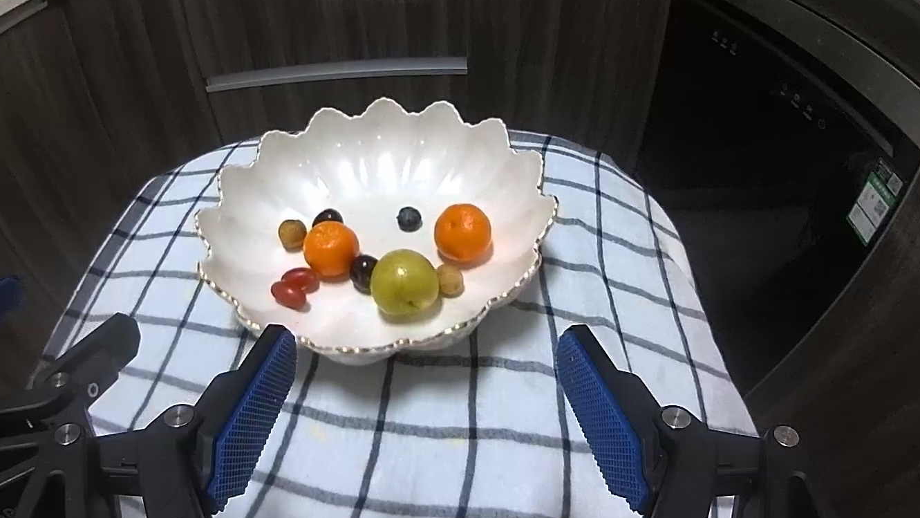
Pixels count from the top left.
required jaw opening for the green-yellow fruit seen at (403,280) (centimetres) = 4.6
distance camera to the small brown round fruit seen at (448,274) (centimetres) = 31.0
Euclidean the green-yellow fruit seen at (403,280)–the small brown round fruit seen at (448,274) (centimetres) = 4.3
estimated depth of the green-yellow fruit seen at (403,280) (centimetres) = 28.1
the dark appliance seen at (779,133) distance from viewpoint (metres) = 0.404
